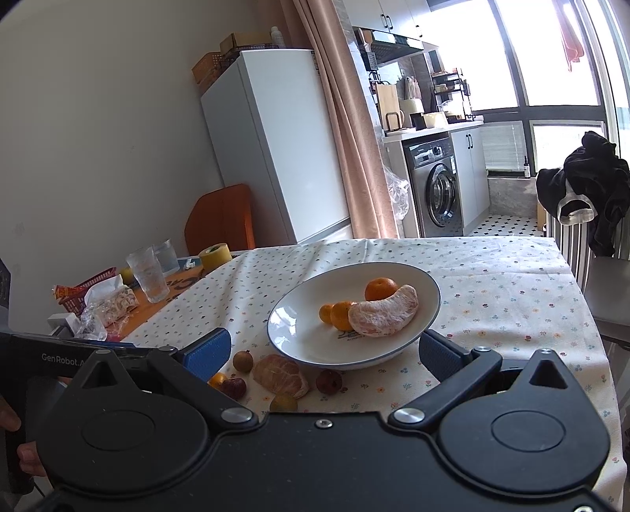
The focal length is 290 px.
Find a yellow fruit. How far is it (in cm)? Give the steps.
Position in the image: (340, 320)
Edge pixels: (340, 330), (343, 301)
Apparent span = √((343 − 340)² + (330 − 301)²) = 29 px
Actual span ≈ 3.4 cm
Distance from the camera = focal length × actual span ÷ apparent span = 290 × 3.4 ÷ 29 = 34.0 cm
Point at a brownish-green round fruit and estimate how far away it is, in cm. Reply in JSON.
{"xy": [283, 402], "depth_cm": 24.7}
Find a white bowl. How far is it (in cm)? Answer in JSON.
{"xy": [296, 329], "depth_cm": 36.4}
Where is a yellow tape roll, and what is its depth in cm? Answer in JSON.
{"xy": [217, 255], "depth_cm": 69.8}
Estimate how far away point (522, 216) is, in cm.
228.7
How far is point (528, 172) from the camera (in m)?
2.100
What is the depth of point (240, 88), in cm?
104.2
